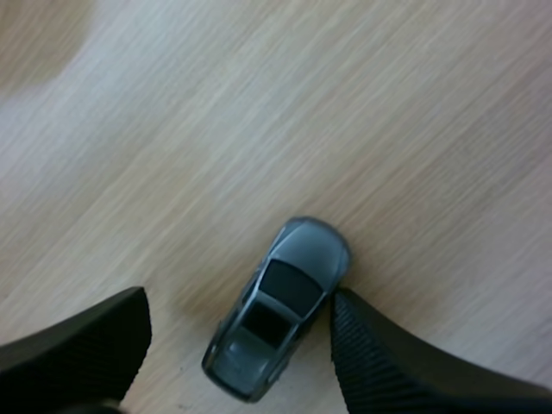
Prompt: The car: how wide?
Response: 2.1 cm

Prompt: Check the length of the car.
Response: 5.6 cm

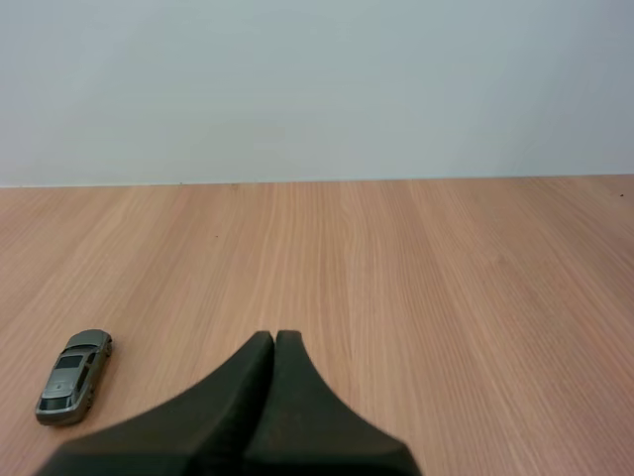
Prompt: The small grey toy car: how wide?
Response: 2.7 cm

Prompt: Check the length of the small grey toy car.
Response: 6.5 cm

